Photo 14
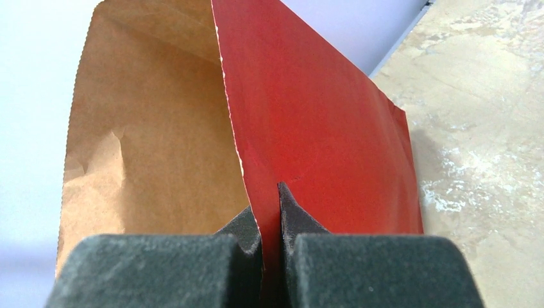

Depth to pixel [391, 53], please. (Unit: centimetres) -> 55.0 centimeters
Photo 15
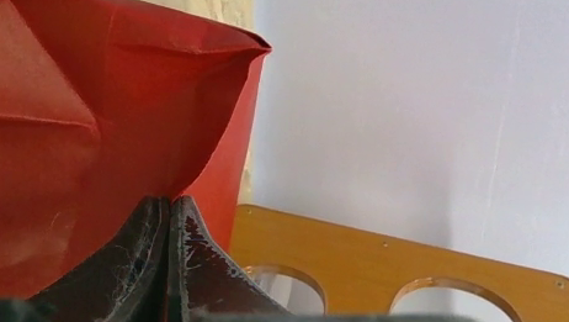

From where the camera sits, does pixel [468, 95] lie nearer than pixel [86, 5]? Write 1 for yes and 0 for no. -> 0
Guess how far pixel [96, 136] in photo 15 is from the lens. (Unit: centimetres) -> 16.7 centimeters
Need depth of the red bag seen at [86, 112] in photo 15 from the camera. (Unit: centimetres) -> 16.7 centimeters
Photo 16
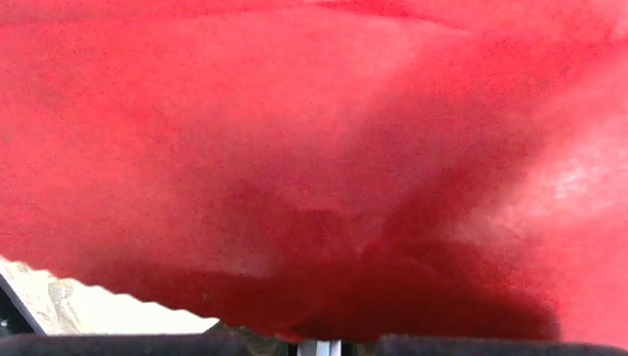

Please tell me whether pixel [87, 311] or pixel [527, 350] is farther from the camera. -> pixel [87, 311]
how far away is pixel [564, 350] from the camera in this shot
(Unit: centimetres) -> 3.3 centimeters
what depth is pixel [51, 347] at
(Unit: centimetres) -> 3.4 centimeters
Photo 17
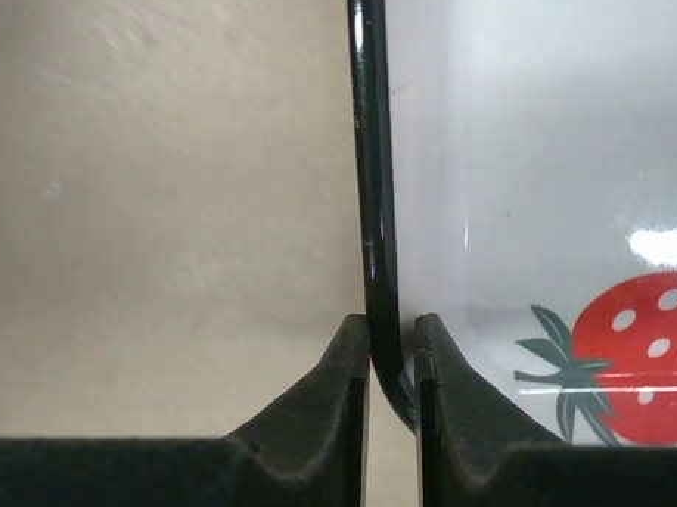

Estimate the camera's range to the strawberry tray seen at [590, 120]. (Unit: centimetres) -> 13.5 centimeters
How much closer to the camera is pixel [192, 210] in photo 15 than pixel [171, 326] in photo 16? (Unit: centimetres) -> 3.7 centimeters
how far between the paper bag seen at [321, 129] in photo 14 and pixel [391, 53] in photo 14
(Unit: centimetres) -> 45.5 centimeters
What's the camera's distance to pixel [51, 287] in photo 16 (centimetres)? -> 16.9 centimeters
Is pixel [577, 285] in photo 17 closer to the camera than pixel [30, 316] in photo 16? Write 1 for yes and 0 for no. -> 1
